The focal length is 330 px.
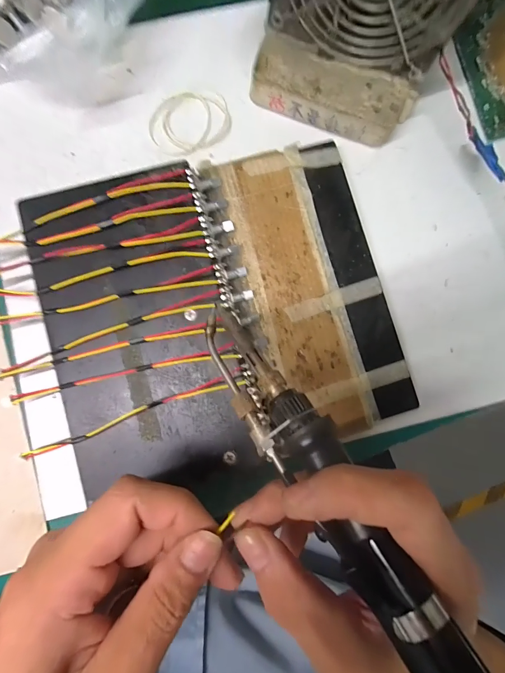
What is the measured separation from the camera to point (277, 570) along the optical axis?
131 mm

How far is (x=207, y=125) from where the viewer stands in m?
0.252

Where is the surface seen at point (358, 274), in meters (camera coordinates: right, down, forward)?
(0.076, -0.045, 0.237)

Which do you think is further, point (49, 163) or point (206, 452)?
point (49, 163)

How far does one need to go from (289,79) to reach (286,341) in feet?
0.611

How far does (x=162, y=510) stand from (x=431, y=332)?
217mm

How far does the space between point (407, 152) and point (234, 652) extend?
395mm

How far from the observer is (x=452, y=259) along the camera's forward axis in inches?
9.99

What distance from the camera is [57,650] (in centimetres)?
11.0

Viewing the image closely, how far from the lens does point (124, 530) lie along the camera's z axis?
0.410 feet

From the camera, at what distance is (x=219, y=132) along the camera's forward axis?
9.94 inches

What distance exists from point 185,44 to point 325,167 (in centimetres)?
14.9

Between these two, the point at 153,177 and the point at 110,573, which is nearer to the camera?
the point at 110,573

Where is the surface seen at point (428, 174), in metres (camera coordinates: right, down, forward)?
(0.139, -0.128, 0.259)

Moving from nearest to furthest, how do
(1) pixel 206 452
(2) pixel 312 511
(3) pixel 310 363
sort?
(2) pixel 312 511
(1) pixel 206 452
(3) pixel 310 363

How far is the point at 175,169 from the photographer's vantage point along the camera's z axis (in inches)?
8.72

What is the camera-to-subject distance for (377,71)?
237mm

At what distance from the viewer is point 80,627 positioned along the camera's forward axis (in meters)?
0.115

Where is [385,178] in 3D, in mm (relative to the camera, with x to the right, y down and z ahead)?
(105, -124, 257)

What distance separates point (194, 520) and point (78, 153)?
26.4 centimetres

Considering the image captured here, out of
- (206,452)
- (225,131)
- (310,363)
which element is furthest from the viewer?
(225,131)

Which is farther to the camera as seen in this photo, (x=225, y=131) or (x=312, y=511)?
(x=225, y=131)

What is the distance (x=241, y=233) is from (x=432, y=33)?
0.167 meters
